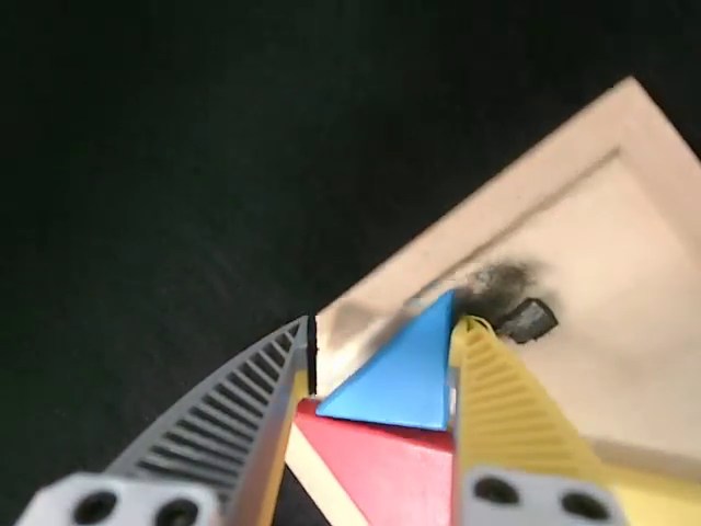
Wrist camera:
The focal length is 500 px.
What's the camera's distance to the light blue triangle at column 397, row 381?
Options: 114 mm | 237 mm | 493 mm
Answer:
114 mm
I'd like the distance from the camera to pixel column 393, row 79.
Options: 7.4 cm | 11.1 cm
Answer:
11.1 cm
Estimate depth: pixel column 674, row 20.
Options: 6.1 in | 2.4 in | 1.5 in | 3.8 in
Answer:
3.8 in
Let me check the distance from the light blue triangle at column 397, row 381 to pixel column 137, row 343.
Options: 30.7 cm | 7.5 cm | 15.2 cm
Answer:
7.5 cm
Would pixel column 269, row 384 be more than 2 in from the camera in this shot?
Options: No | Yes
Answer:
Yes
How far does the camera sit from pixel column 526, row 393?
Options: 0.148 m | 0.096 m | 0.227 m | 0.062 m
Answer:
0.096 m
